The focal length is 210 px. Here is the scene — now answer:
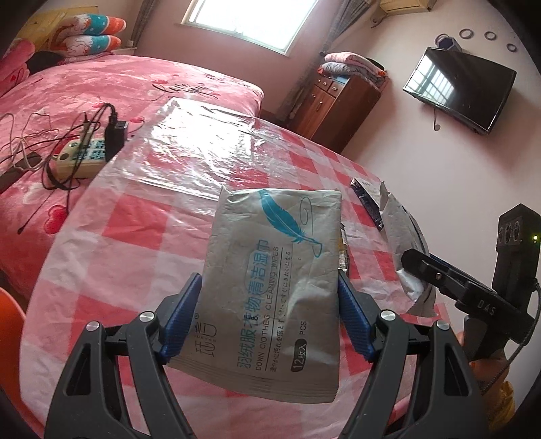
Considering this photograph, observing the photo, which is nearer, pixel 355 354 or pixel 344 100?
pixel 355 354

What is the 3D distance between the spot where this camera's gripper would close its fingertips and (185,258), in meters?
0.075

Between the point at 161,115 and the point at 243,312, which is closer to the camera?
the point at 243,312

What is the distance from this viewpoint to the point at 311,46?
1.790 meters

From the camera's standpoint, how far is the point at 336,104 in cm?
136.9

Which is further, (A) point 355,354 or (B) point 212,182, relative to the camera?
(B) point 212,182

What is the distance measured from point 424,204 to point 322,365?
1.043 meters

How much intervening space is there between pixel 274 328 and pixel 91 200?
0.650ft

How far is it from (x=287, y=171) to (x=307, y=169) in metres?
0.063

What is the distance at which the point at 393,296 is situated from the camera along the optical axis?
0.240m

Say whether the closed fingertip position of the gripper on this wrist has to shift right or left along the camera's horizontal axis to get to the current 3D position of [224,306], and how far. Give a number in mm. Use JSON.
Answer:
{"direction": "left", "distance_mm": 21}

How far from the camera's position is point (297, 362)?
0.267ft

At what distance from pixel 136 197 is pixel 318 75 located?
7.922 feet

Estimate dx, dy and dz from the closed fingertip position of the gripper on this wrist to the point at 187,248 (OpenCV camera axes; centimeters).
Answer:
(-6.9, -1.1, 3.8)

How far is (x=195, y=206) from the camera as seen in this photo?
0.204 meters

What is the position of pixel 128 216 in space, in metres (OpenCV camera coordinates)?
(-0.127, -0.003, 0.159)

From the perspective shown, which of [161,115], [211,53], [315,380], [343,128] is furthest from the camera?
[211,53]

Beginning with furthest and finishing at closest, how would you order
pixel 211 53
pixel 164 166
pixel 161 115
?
pixel 211 53 > pixel 161 115 > pixel 164 166

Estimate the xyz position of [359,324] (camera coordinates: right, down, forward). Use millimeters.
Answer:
(39, 45, 74)

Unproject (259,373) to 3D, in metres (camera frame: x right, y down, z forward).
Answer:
(-0.004, 0.072, 0.078)

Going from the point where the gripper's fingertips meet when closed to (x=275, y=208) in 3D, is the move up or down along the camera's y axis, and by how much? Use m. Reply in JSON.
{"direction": "up", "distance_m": 0.042}

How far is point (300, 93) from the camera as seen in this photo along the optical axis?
2164 millimetres

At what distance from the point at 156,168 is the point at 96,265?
13.8 cm

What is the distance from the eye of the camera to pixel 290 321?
3.59 inches

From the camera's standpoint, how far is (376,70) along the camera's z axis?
1.158 metres

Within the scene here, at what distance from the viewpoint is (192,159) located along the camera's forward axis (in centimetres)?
25.6

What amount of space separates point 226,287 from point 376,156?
1.433m
